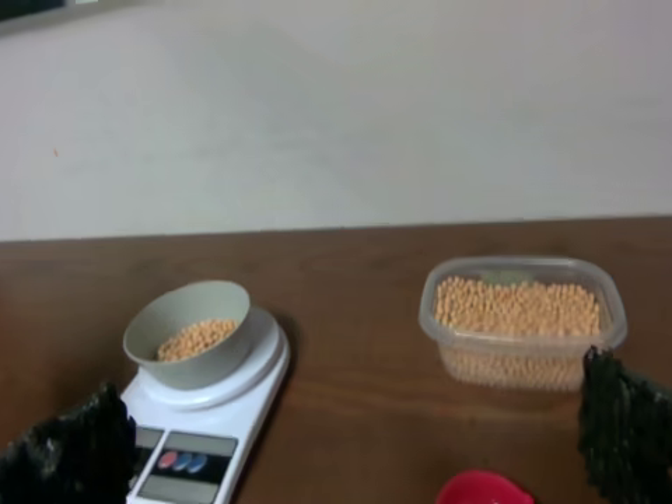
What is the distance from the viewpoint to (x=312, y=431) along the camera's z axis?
391mm

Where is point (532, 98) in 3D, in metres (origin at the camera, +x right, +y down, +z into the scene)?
(0.242, -0.189, 0.552)

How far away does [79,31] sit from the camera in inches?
25.80

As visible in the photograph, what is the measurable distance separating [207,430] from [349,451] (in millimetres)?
121

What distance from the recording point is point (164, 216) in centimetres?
79.0

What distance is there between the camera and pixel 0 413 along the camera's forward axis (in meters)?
0.482

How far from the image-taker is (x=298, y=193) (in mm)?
701

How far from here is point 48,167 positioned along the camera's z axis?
799 mm

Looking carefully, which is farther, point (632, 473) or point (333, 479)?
point (333, 479)

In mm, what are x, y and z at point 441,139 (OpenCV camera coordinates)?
(142, -151, 606)

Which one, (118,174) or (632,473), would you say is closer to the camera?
(632,473)

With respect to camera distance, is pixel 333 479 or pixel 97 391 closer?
pixel 333 479

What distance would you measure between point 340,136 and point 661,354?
1.473 ft

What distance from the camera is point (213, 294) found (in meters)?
0.470

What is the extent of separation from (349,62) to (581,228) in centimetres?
37.3

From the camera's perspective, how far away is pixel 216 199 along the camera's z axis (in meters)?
0.746

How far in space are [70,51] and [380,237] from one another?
0.539 meters

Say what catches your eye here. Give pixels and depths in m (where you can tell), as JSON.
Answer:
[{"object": "scale", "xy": [212, 420], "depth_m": 0.393}, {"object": "bowl", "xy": [191, 359], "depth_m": 0.375}, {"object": "scoop", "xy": [486, 490]}, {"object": "tub", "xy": [522, 359], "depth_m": 0.358}]
